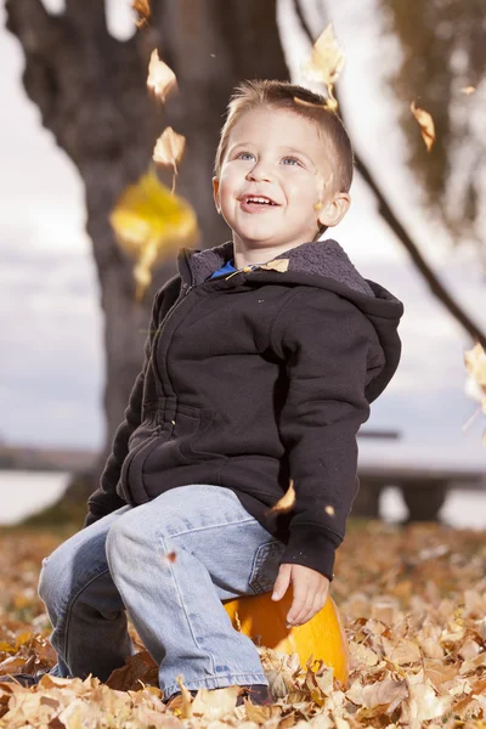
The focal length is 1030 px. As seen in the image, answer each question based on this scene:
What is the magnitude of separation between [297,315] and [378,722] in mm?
1121

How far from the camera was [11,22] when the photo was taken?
8008 mm

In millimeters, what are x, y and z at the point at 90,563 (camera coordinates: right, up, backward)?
(-442, -575, -2992)

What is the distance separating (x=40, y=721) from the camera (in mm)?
2621

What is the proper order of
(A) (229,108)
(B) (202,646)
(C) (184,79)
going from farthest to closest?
1. (C) (184,79)
2. (A) (229,108)
3. (B) (202,646)

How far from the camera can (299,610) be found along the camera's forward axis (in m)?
2.61

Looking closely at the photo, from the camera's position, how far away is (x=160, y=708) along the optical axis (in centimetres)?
262

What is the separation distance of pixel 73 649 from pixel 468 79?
35.6 feet

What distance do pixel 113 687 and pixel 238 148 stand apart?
1.63m

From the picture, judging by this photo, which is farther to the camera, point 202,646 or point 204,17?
point 204,17

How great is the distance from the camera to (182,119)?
26.3 ft

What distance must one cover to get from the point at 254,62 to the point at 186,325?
5.88 metres

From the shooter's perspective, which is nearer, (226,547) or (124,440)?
(226,547)

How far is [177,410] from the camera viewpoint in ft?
9.49

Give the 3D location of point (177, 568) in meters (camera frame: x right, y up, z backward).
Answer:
(-0.17, -0.53, -2.68)

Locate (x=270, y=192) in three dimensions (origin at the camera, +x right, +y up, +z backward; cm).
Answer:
(8, 48, -288)

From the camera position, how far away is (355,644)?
11.5ft

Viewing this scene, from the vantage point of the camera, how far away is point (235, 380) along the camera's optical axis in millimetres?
2828

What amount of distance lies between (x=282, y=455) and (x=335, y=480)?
200 millimetres

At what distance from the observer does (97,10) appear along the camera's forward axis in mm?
8438

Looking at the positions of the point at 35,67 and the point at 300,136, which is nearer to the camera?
the point at 300,136

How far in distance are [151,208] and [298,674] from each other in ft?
16.8

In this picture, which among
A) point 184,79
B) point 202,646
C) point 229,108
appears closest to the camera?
point 202,646
